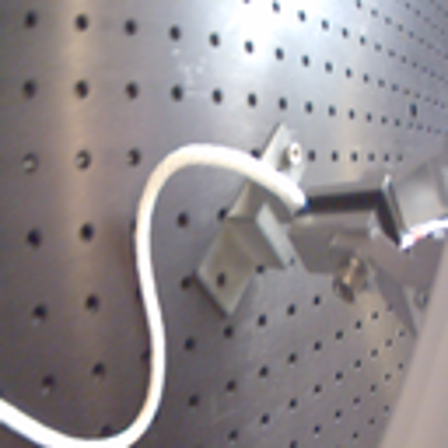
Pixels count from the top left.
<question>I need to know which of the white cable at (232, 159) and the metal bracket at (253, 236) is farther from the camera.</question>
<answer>the metal bracket</answer>
